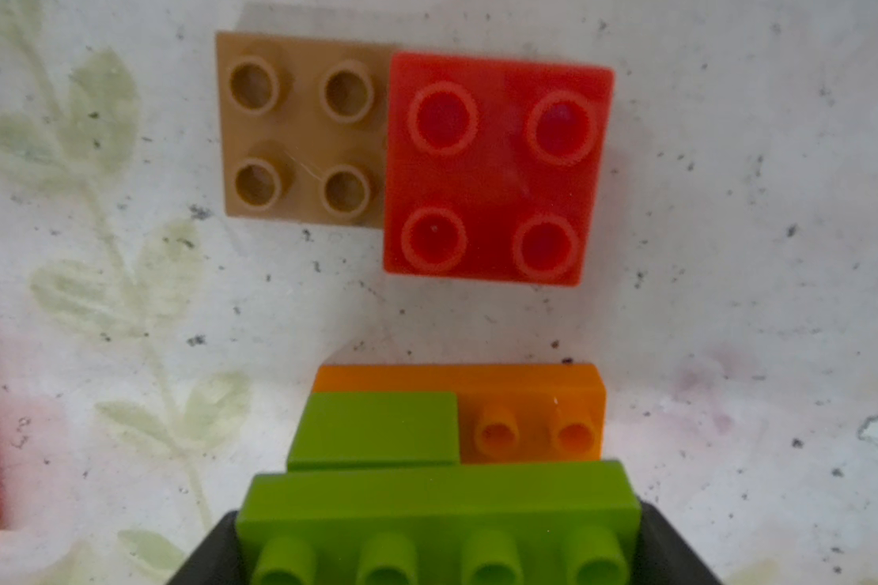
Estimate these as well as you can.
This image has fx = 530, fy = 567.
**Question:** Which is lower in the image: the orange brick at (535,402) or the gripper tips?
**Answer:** The gripper tips.

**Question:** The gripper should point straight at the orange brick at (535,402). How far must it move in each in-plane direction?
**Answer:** Right: 21 mm and up: 7 mm.

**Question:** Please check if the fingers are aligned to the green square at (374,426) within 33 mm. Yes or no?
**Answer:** Yes.

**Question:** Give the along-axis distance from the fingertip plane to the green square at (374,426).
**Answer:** 13 mm.

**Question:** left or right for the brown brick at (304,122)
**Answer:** Left.

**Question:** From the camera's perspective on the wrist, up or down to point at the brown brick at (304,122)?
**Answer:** Up.

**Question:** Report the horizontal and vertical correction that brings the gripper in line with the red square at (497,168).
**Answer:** Right: 9 mm and up: 62 mm.

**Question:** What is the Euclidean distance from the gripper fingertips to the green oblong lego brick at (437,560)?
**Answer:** 11 mm.

